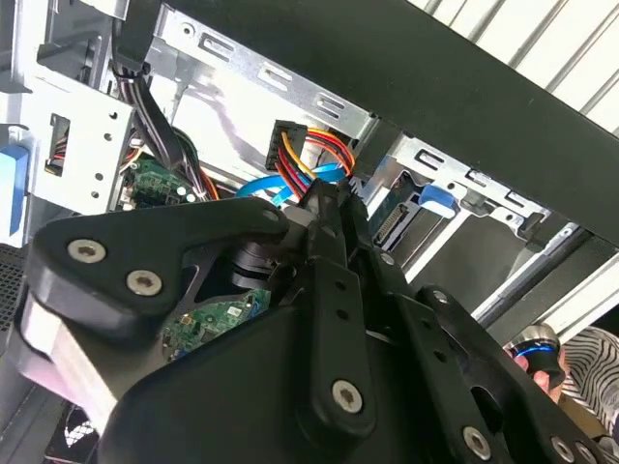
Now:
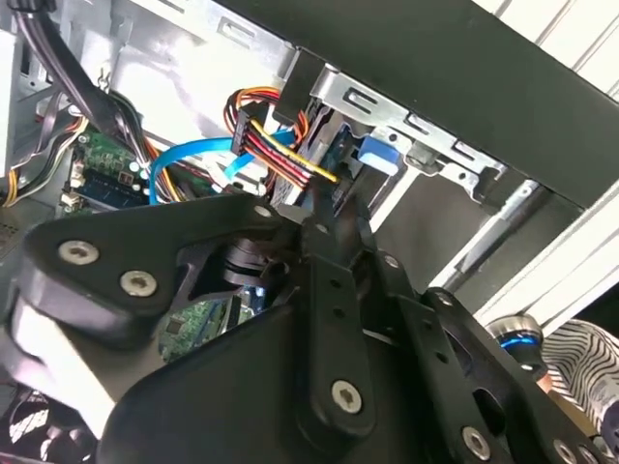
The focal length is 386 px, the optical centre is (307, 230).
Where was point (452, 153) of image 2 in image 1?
[504, 201]
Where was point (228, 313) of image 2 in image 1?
hidden
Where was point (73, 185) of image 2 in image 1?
[125, 208]
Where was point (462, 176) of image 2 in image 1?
[509, 217]
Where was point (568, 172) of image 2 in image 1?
[607, 218]
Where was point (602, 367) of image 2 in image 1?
[613, 372]
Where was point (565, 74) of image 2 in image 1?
[606, 138]
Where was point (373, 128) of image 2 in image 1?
[436, 180]
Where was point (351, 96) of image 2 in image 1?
[422, 156]
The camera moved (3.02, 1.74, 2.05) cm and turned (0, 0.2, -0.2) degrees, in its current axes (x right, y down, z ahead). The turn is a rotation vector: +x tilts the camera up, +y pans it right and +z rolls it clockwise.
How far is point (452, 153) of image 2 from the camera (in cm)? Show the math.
In image 1: (504, 201)
Lens distortion: small
Without the rotation = (504, 201) rotated by (0, -0.2, 0.2) degrees = (502, 202)
Parallax in x = 502 - 452 = 50 px
Pixels from centre = 502 - 307 = 195 px
Depth = (focal length · move right - pixels from centre · move ahead) / parallax = (386 · 3.02 - 195 · 2.05) / 50 = (1165.72 - 399.75) / 50 = 765.97 / 50 = 15.3 cm
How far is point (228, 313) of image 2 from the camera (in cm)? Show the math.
In image 1: hidden, so can't triangulate
Depth ≈ 34.2 cm
